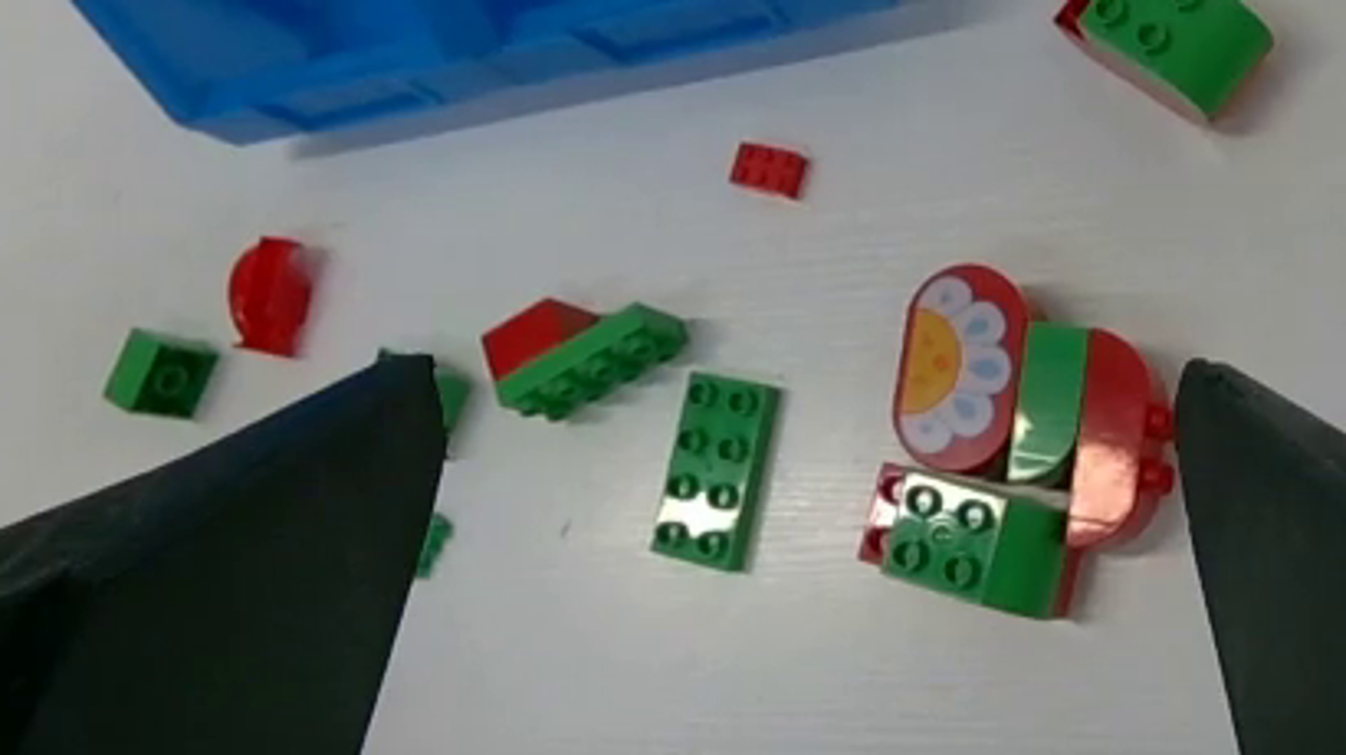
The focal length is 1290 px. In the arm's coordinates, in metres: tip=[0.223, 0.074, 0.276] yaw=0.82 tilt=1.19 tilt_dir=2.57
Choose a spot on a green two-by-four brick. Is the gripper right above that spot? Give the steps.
Green two-by-four brick: at (1157, 14)
Going straight down, the gripper lands at: (1205, 521)
Gap right in the image ≈ 0.004 m
Gap up in the image ≈ 0.145 m
Image right, in the arm's axes = (cos(yaw), sin(yaw)) = (cos(0.82), sin(0.82)) = (0.682, 0.731)
Image up, in the arm's axes = (-sin(yaw), cos(yaw)) = (-0.731, 0.682)
Move = gap right × image right + gap up × image up = 0.004 × (0.682, 0.731) + 0.145 × (-0.731, 0.682) = (-0.103, 0.102) m
Goal = tip + move = (0.223, 0.074) + (-0.103, 0.102) = (0.120, 0.176) m
Distance to move = √((-0.103)² + 0.102²) = 0.145 m
Lined up (within 0.02 m)? 0.145 ≥ 0.02, so no
